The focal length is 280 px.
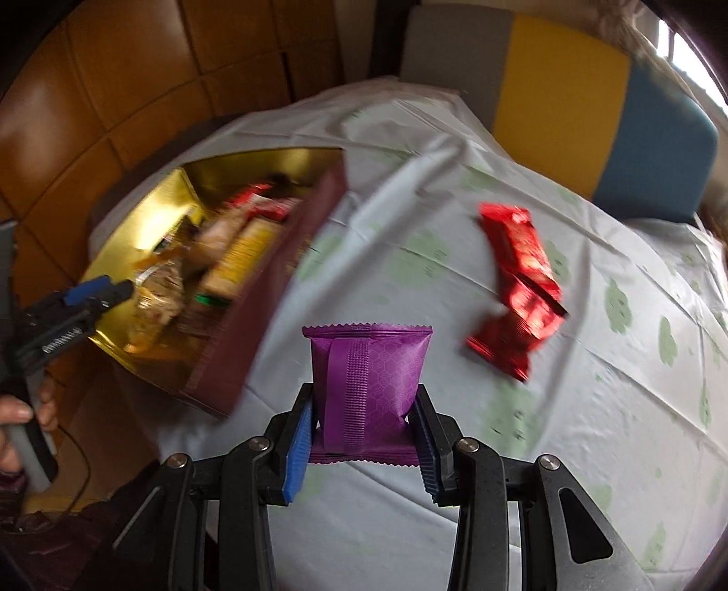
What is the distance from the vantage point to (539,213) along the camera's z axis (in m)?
0.256

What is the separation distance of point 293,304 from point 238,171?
0.233 metres

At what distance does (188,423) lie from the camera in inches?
6.64

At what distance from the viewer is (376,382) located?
0.100 metres

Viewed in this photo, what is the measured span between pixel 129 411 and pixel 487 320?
0.311 m

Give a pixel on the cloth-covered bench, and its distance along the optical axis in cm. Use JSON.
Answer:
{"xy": [592, 408], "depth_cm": 15.2}

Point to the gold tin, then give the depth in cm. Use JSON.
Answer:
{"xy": [149, 217], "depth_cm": 29.2}

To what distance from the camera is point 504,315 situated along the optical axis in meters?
0.172

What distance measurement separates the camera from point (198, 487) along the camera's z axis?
6.1 centimetres

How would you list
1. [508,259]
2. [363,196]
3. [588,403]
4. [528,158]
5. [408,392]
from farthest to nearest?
1. [528,158]
2. [363,196]
3. [508,259]
4. [588,403]
5. [408,392]

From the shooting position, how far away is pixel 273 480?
0.066 meters

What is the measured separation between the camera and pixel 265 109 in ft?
2.860

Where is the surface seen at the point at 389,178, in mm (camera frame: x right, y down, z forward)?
(31, -155, 285)

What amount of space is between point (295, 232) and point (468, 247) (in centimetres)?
14.8

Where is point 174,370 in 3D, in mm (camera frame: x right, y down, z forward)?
(-152, 43, 187)

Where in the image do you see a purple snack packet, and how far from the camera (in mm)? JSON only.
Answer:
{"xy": [370, 386], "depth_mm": 99}

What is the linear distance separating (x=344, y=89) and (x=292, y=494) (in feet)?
2.941

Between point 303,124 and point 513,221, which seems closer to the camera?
point 513,221

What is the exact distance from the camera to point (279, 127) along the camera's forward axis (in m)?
0.432

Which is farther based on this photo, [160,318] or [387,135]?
[387,135]
